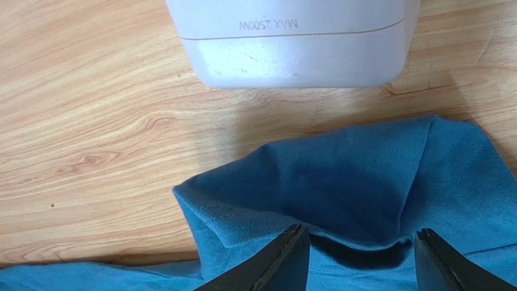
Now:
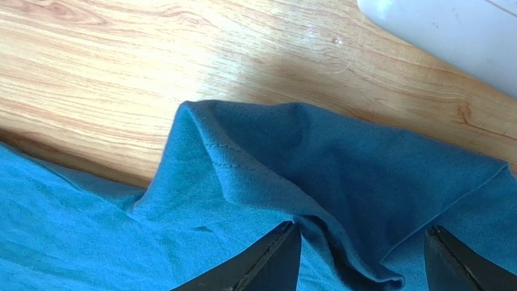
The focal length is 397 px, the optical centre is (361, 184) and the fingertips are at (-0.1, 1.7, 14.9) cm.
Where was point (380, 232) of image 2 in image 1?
[381, 219]
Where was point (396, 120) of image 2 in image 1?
[340, 120]
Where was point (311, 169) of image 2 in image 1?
[293, 192]
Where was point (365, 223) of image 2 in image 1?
[362, 215]
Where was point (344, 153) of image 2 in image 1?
[308, 169]
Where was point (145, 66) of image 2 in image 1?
[158, 170]
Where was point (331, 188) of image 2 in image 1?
[315, 200]
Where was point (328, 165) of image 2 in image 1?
[302, 183]
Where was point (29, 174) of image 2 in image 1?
[139, 279]
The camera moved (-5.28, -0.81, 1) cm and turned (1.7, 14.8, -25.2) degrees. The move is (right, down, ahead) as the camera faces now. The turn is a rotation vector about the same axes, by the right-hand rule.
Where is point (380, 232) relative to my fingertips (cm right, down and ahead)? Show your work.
Same point in image 1: (381, 219)
Lens distortion: small
Without the rotation = (381, 219) rotated by (-1.7, -14.8, 25.2) degrees = (260, 214)
Disparity in x = 260 - 380 = -120 px
Pixels from centre = 260 - 361 = -101 px
Depth = (focal length · move right - pixels from centre · move ahead) / disparity = (397 · (-5.28) - (-101) · 1) / (-120) = (-2096.16 - (-101)) / (-120) = -1995.16 / (-120) = 16.6 cm
Right of the camera = (x - centre x) · depth / focal length = (380 - 361) · 16.6 / 397 = 0.8 cm
Down from the camera = (y - centre y) · depth / focal length = (232 - 184) · 16.6 / 397 = 2.0 cm
Offset = (right, down, depth) - fingertips = (0.8, 2.0, 16.6) - (-0.1, 1.7, 14.9) = (0.9, 0.3, 1.7) cm
Between the fingers? maybe
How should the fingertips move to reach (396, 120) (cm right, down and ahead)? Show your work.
Same point in image 1: (340, 120)
Lens distortion: small
Without the rotation = (340, 120) rotated by (-1.7, -14.8, 25.2) degrees = (266, 104)
Disparity in x = 266 - 396 = -130 px
Pixels from centre = 266 - 361 = -95 px
Depth = (focal length · move right - pixels from centre · move ahead) / disparity = (397 · (-5.28) - (-95) · 1) / (-130) = (-2096.16 - (-95)) / (-130) = -2001.16 / (-130) = 15.4 cm
Right of the camera = (x - centre x) · depth / focal length = (396 - 361) · 15.4 / 397 = 1.4 cm
Down from the camera = (y - centre y) · depth / focal length = (120 - 184) · 15.4 / 397 = -2.5 cm
Offset = (right, down, depth) - fingertips = (1.4, -2.5, 15.4) - (-0.1, 1.7, 14.9) = (1.5, -4.2, 0.5) cm
Between the fingers? no
